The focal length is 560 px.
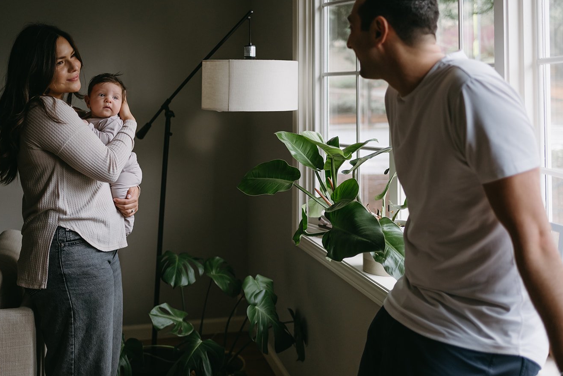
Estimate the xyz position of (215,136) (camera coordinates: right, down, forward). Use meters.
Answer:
(-0.45, -0.36, 3.85)

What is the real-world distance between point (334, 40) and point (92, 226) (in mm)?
1470

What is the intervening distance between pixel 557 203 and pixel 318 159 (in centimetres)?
87

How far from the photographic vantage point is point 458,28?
1.89 m

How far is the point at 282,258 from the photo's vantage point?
3209 millimetres

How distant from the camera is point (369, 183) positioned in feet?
8.18

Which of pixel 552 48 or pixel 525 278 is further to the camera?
pixel 552 48

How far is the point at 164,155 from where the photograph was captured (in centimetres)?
333

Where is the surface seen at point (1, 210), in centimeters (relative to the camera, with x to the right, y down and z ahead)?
(-178, 14, 352)

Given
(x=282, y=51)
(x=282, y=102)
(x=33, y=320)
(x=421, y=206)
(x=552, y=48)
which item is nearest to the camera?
(x=421, y=206)

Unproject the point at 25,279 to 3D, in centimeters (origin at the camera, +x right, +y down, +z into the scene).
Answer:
(-88, 31, 190)

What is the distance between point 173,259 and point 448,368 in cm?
209

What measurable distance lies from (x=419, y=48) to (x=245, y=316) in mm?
3123

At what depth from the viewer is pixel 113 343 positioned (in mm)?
2236

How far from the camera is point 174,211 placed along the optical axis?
3.84 m

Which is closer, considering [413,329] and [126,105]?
[413,329]

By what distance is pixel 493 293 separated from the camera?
3.63 ft

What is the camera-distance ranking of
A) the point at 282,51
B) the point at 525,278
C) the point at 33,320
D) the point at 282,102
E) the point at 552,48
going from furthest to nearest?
the point at 282,51, the point at 282,102, the point at 33,320, the point at 552,48, the point at 525,278

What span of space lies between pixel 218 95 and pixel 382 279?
44.4 inches

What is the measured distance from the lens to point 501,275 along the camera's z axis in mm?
1099

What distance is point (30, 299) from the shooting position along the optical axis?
2.11 meters

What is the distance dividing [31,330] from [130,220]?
1.80ft

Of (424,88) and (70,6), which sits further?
(70,6)
